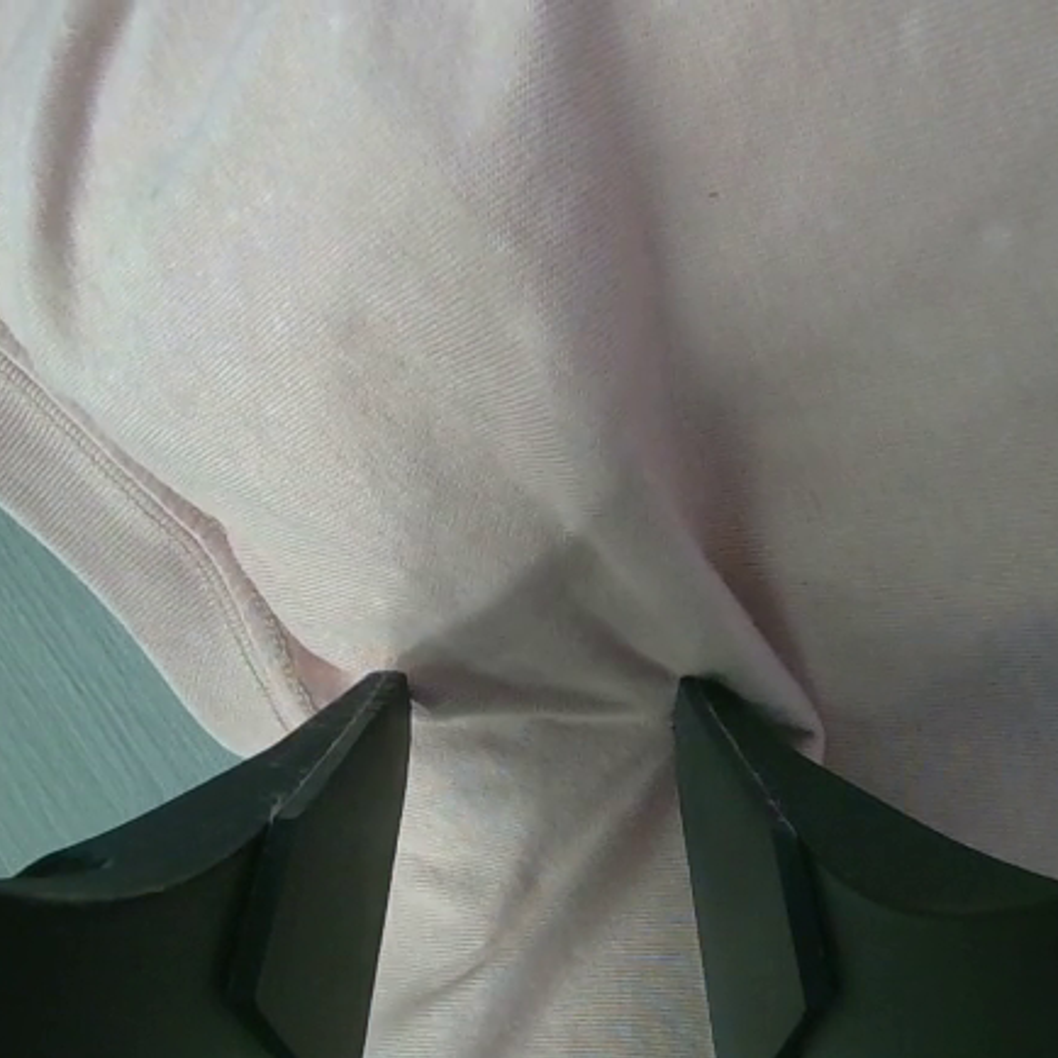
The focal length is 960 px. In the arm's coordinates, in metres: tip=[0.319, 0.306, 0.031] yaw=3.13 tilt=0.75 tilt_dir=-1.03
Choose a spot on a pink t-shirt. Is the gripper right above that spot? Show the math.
Pink t-shirt: pixel (798, 293)
Spot straight below the gripper: (539, 699)
Offset right in the image ≈ 0.034 m
Offset up in the image ≈ 0.061 m
Image right, in the arm's axes = (cos(yaw), sin(yaw)) = (cos(3.13), sin(3.13)) = (-1.000, 0.012)
Image up, in the arm's axes = (-sin(yaw), cos(yaw)) = (-0.012, -1.000)
Move = offset right × image right + offset up × image up = 0.034 × (-1.000, 0.012) + 0.061 × (-0.012, -1.000) = (-0.035, -0.061) m
Goal = tip + move = (0.319, 0.306) + (-0.035, -0.061) = (0.284, 0.245) m
Length of the move = √((-0.035)² + (-0.061)²) = 0.070 m
Lined up (within 0.02 m)? 0.070 ≥ 0.02, so no
